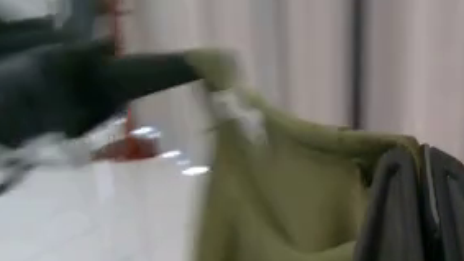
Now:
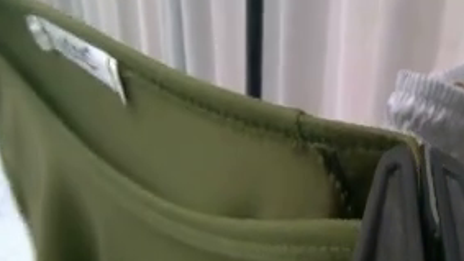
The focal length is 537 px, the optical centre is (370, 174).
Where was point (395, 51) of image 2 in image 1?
out of view
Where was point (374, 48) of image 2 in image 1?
[453, 117]
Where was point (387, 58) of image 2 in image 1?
out of view
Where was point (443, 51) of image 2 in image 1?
out of view
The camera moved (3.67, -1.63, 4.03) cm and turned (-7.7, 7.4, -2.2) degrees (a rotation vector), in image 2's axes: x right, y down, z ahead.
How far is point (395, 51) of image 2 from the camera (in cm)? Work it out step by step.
Match in image 1: out of view, so can't triangulate
Depth by eye ≈ 137.0 cm
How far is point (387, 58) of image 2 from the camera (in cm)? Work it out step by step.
Match in image 1: out of view, so can't triangulate
Depth by eye ≈ 137.6 cm
